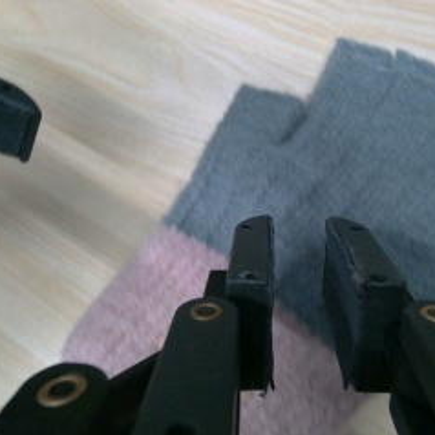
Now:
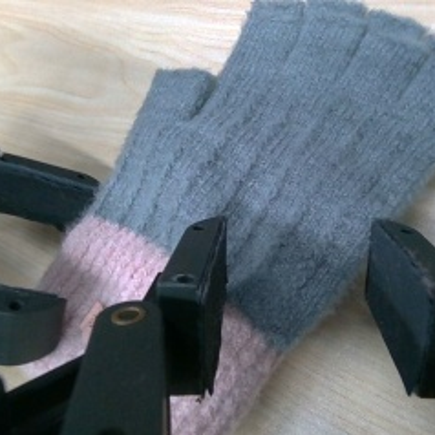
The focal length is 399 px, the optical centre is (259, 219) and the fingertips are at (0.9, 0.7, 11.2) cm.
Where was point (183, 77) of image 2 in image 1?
[275, 100]
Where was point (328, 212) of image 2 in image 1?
[419, 272]
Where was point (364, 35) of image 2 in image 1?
out of view
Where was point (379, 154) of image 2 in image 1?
out of view
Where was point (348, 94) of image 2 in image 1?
out of view
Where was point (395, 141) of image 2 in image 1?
out of view
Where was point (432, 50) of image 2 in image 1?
out of view
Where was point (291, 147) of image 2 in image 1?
[382, 200]
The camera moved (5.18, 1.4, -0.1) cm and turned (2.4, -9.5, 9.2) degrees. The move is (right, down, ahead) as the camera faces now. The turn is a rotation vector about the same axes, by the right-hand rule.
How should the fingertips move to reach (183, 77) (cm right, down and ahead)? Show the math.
Match in image 1: (275, 100)
Lens distortion: small
Without the rotation = (275, 100) rotated by (-2.4, 9.5, -9.2) degrees = (323, 110)
Shift in x = 323 − 183 = 140 px
Pixels from centre = 323 − 259 = 64 px
Depth = (focal length × move right − pixels from centre × move ahead) ÷ shift = (399 × 5.18 − 64 × (-0.1)) ÷ 140 = (2066.82 − (-6.4)) ÷ 140 = 2073.22 ÷ 140 = 14.8 cm
Right of the camera = (x − centre x) × depth ÷ focal length = (183 − 259) × 14.8 ÷ 399 = -2.8 cm
Down from the camera = (y − centre y) × depth ÷ focal length = (77 − 219) × 14.8 ÷ 399 = -5.3 cm
From the fingertips = (right, down, depth) − fingertips = (-2.8, -5.3, 14.8) − (0.9, 0.7, 11.2) = (-3.7, -6.0, 3.6) cm
Would the fingertips close on that exact spot? no
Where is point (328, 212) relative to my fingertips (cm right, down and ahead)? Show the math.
Match in image 1: (419, 272)
Lens distortion: small
Without the rotation = (419, 272) rotated by (-2.4, 9.5, -9.2) degrees = (512, 260)
Shift in x = 512 − 328 = 184 px
Pixels from centre = 512 − 259 = 253 px
Depth = (focal length × move right − pixels from centre × move ahead) ÷ shift = (399 × 5.18 − 253 × (-0.1)) ÷ 184 = (2066.82 − (-25.3)) ÷ 184 = 2092.12 ÷ 184 = 11.4 cm
Right of the camera = (x − centre x) × depth ÷ focal length = (328 − 259) × 11.4 ÷ 399 = 2.0 cm
Down from the camera = (y − centre y) × depth ÷ focal length = (212 − 219) × 11.4 ÷ 399 = -0.2 cm
From the fingertips = (right, down, depth) − fingertips = (2.0, -0.2, 11.4) − (0.9, 0.7, 11.2) = (1.1, -0.9, 0.2) cm
Would the fingertips close on that exact spot? yes
